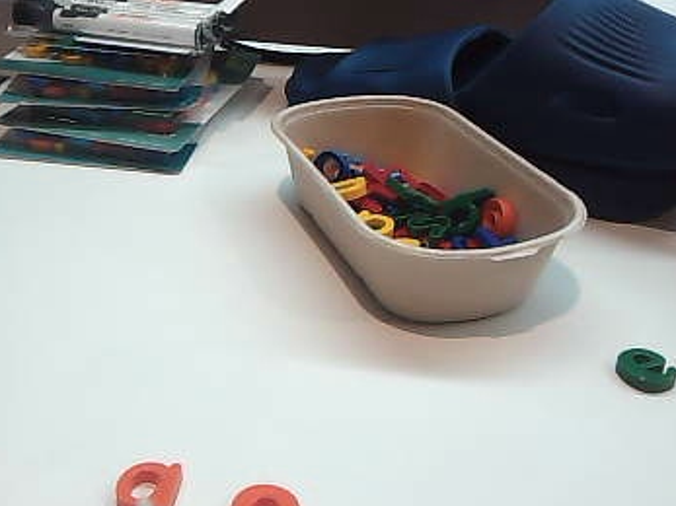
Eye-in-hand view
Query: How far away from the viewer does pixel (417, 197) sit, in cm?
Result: 48.5 cm.
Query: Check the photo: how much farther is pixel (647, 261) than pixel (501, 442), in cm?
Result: 13.2 cm.
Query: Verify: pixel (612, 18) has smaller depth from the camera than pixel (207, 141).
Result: Yes.
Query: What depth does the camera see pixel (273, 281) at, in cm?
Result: 44.3 cm.
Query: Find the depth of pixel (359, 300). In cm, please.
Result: 43.4 cm.
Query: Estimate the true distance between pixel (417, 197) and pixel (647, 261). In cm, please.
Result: 12.5 cm.
